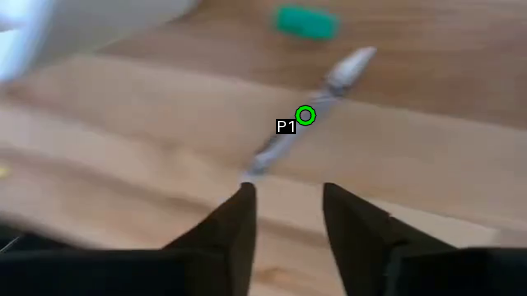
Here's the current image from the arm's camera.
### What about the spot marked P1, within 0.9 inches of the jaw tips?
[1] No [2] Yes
1

